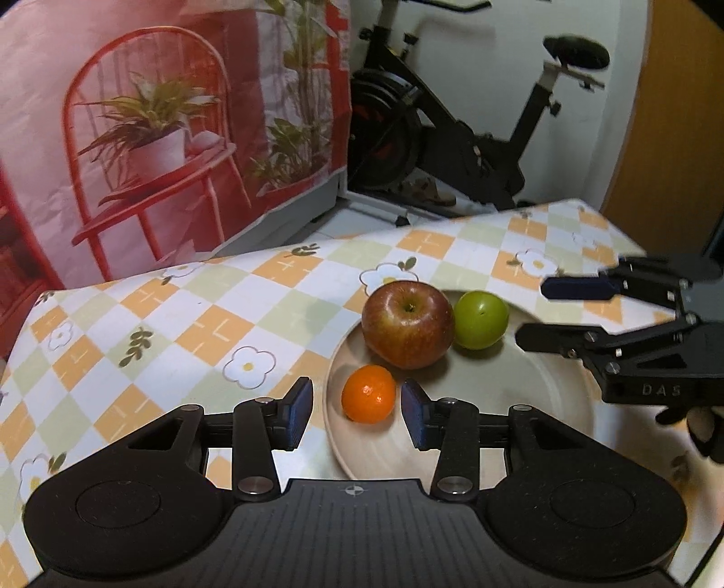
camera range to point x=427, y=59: 110.9 centimeters.
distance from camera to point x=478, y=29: 90.7 centimeters.
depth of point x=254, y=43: 62.8 centimeters.
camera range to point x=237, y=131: 74.1 centimeters.
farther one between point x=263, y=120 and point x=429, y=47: Point x=429, y=47.
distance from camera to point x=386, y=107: 105.4 centimeters.
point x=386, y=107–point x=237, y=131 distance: 57.8 centimeters.
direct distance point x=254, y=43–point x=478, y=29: 87.7 centimeters.
